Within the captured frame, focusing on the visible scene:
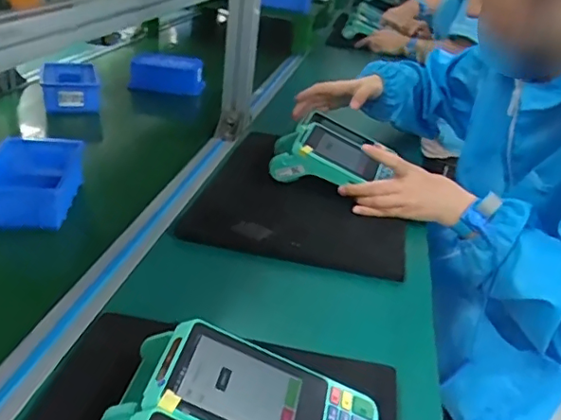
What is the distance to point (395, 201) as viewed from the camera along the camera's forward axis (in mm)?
667

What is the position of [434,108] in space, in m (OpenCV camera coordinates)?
(0.271, -0.179, 0.977)

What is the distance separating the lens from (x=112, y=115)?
1.278 meters

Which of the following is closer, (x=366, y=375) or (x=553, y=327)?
(x=366, y=375)

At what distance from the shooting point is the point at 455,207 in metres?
0.674

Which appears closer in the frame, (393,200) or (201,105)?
(393,200)

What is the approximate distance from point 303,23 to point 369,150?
0.923 meters

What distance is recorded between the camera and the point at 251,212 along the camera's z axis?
27.99 inches

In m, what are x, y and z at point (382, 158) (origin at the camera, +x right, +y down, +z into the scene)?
(0.120, -0.061, 0.652)

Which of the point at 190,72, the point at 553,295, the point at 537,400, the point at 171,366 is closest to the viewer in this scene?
the point at 171,366

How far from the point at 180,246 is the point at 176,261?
0.060ft

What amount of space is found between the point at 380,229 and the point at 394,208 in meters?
0.034

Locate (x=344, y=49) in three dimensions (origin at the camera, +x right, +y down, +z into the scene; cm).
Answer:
(18.1, -45.5, 156.7)

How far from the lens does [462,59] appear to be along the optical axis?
89.4cm

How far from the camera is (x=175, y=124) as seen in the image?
1.090m

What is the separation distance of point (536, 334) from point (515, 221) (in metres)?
0.139

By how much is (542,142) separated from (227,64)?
1.508 feet

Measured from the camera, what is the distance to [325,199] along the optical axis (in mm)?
702

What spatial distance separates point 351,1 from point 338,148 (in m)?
1.764

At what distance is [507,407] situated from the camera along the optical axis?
805 mm

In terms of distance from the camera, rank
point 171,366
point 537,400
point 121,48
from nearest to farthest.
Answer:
point 171,366
point 537,400
point 121,48

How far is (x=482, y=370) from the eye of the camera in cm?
76.6

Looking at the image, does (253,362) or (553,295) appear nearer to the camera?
(253,362)
